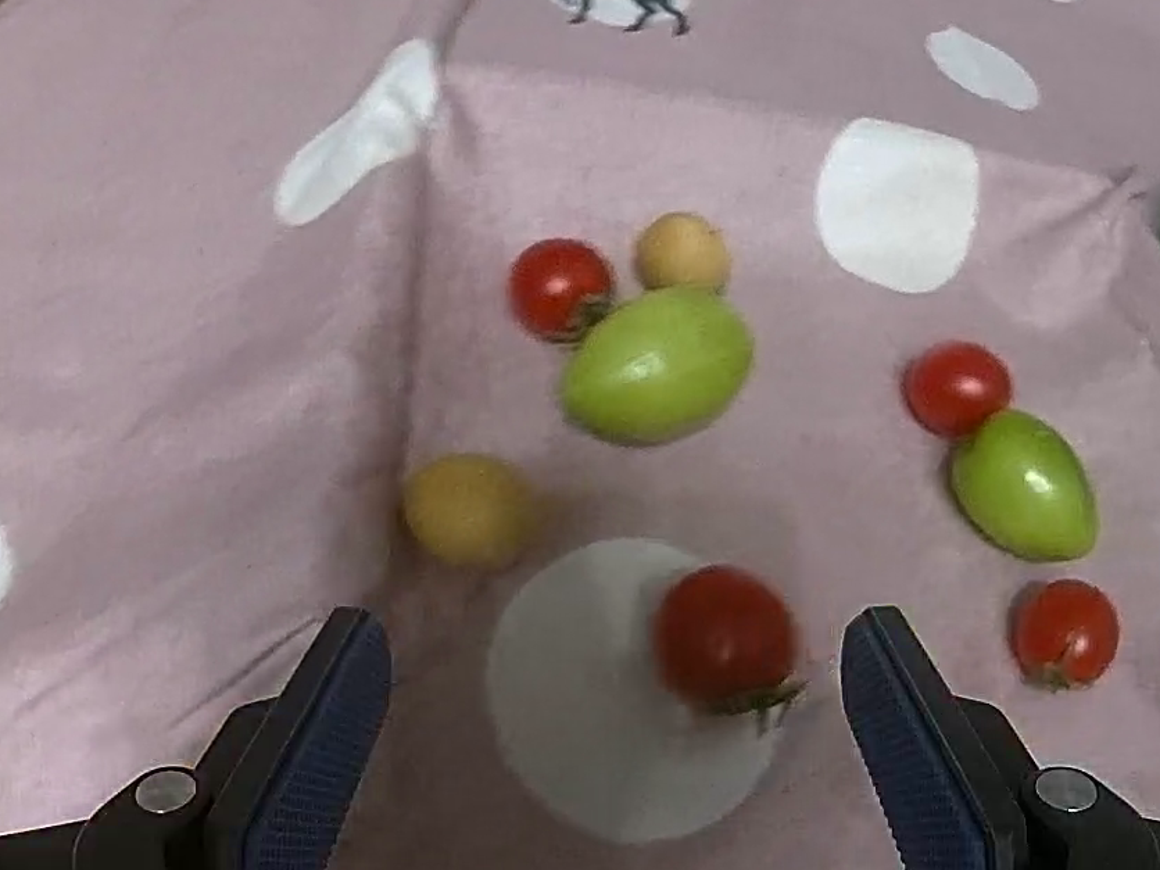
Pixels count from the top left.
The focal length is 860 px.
Which is narrower when measured in real life, the yellowish fruit at (471, 511) or the large green fruit at (663, 360)?

yellowish fruit

To put the yellowish fruit at (471, 511) where the pink polka-dot cloth at (31, 335) is, should it go right or left in the photo?

left

To place the yellowish fruit at (471, 511) at the large green fruit at (663, 360), which direction across the image would it travel, left or right?

right

What vertical direction in the picture is the yellowish fruit at (471, 511) from the pink polka-dot cloth at (31, 335), up or down?

down

Against the yellowish fruit at (471, 511), is the large green fruit at (663, 360) down or up in the picture?

up

